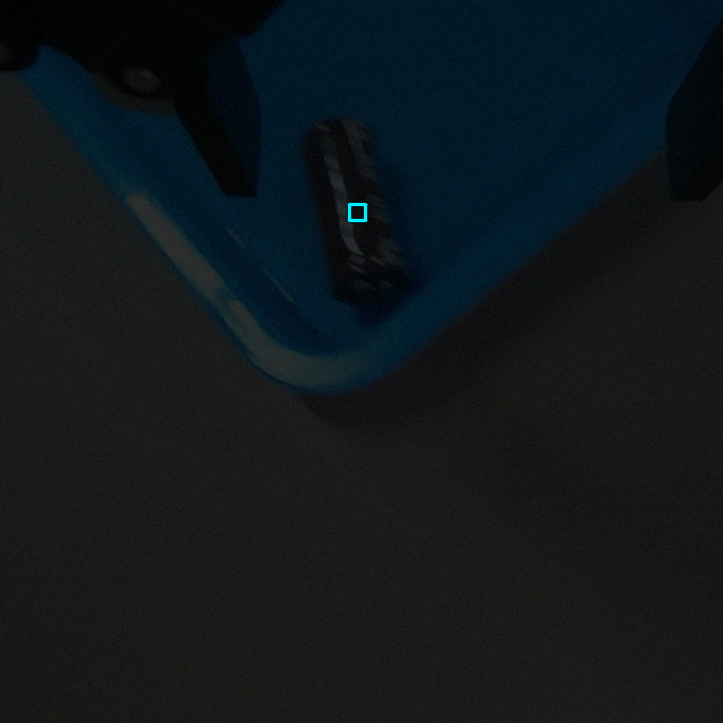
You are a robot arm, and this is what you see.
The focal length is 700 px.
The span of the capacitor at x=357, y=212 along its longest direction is 7cm.
